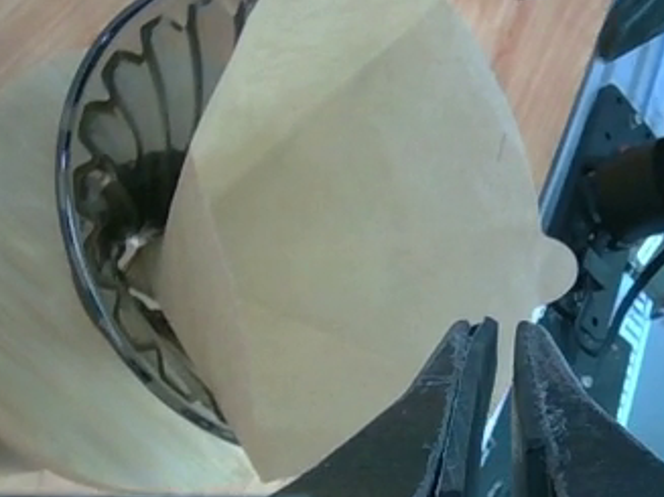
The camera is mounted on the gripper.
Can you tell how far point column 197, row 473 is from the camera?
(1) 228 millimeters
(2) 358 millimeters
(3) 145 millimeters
(1) 228 millimeters
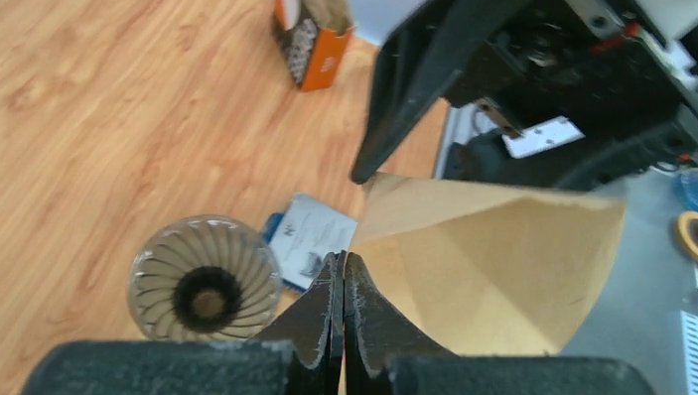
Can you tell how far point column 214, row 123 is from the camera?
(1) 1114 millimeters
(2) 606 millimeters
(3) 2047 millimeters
(2) 606 millimeters
